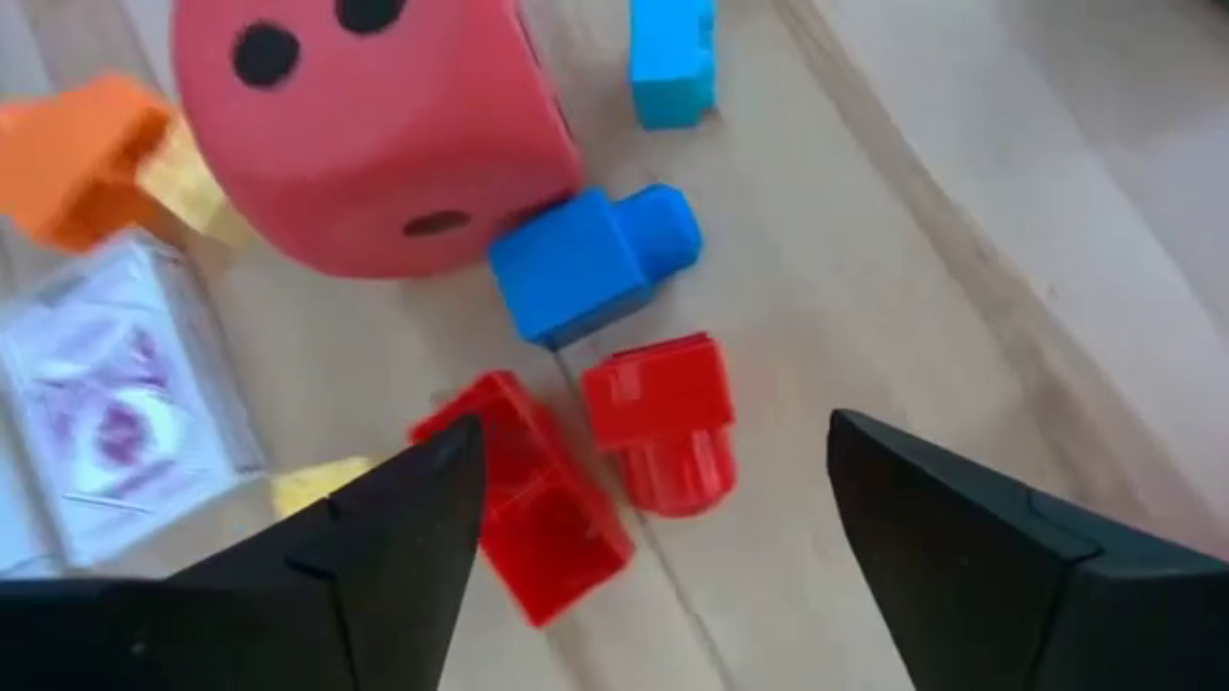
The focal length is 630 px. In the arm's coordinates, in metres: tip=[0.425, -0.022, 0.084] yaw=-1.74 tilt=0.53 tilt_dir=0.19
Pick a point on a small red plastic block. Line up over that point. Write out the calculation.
Small red plastic block: at (557, 544)
Spot straight below the gripper: (686, 444)
Offset right in the image ≈ -0.037 m
Offset up in the image ≈ -0.028 m
Image right, in the arm's axes = (cos(yaw), sin(yaw)) = (cos(-1.74), sin(-1.74)) = (-0.168, -0.986)
Image up, in the arm's axes = (-sin(yaw), cos(yaw)) = (0.986, -0.168)
Move = offset right × image right + offset up × image up = -0.037 × (-0.168, -0.986) + (-0.028) × (0.986, -0.168) = (-0.021, 0.041) m
New position = tip + move = (0.425, -0.022) + (-0.021, 0.041) = (0.404, 0.019) m
Distance to move = √((-0.021)² + 0.041²) = 0.046 m
Lined up before moving (within 0.02 m)? 0.046 ≥ 0.02, so no
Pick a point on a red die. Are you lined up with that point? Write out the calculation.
Red die: at (373, 112)
Spot straight below the gripper: (686, 444)
Offset right in the image ≈ -0.065 m
Offset up in the image ≈ 0.071 m
Image right, in the arm's axes = (cos(yaw), sin(yaw)) = (cos(-1.74), sin(-1.74)) = (-0.168, -0.986)
Image up, in the arm's axes = (-sin(yaw), cos(yaw)) = (0.986, -0.168)
Move = offset right × image right + offset up × image up = -0.065 × (-0.168, -0.986) + 0.071 × (0.986, -0.168) = (0.081, 0.052) m
New position = tip + move = (0.425, -0.022) + (0.081, 0.052) = (0.506, 0.030) m
Distance to move = √(0.081² + 0.052²) = 0.096 m
Lined up (within 0.02 m)? 0.096 ≥ 0.02, so no
